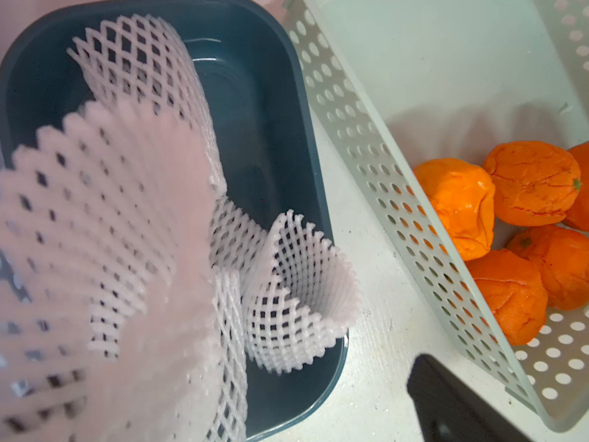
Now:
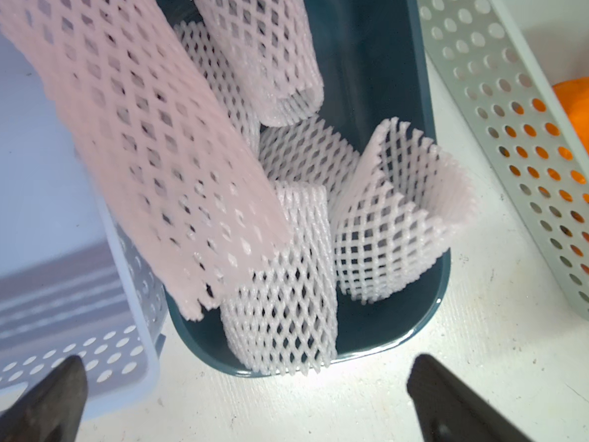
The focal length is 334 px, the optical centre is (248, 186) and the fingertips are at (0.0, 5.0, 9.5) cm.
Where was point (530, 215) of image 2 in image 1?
[417, 271]
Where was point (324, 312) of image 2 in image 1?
[234, 398]
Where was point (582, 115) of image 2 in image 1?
[446, 193]
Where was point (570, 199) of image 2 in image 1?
[441, 264]
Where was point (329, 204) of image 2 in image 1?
[240, 283]
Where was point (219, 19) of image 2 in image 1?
[116, 117]
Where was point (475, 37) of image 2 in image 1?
[359, 128]
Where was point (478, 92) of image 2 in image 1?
[367, 170]
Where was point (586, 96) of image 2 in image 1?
[447, 178]
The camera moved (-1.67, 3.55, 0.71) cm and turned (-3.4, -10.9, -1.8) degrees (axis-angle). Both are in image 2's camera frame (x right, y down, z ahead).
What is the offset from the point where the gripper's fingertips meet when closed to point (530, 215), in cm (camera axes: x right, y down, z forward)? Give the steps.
Match in image 1: (417, 271)
Lens distortion: small, but non-square pixels can throw off triangulation
Estimated depth ≈ 24.2 cm
Right of the camera = (x - centre x) · depth / focal length = (530 - 248) · 24.2 / 334 = 20.4 cm
Down from the camera = (y - centre y) · depth / focal length = (215 - 186) · 24.2 / 334 = 2.1 cm
From the fingertips = (right, down, depth) - fingertips = (20.4, 2.1, 24.2) - (0.0, 5.0, 9.5) = (20.4, -2.9, 14.7) cm
Is that point where the fingertips would close? no
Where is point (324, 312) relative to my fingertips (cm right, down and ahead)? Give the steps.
Match in image 1: (234, 398)
Lens distortion: small
Corrected for the turn = (234, 398) rotated by (3.4, 10.9, 1.8) degrees = (291, 373)
Shift in y = 373 - 312 = 61 px
Pixels from centre = 373 - 186 = 187 px
Depth = (focal length · move down - pixels from centre · move ahead) / shift = (334 · 3.55 - 187 · 0.71) / 61 = (1185.7 - 132.77) / 61 = 1052.93 / 61 = 17.3 cm
Right of the camera ≈ 4.0 cm
Down from the camera ≈ 6.1 cm
From the fingertips = (right, down, depth) - fingertips = (4.0, 6.1, 17.3) - (0.0, 5.0, 9.5) = (4.0, 1.1, 7.8) cm
Is that point where the fingertips would close? no
